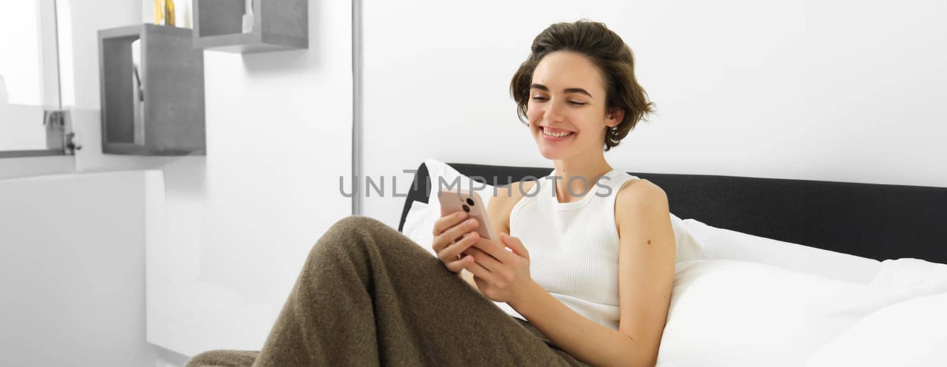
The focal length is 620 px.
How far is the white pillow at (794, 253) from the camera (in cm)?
117.5
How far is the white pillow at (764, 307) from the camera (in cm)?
91.9
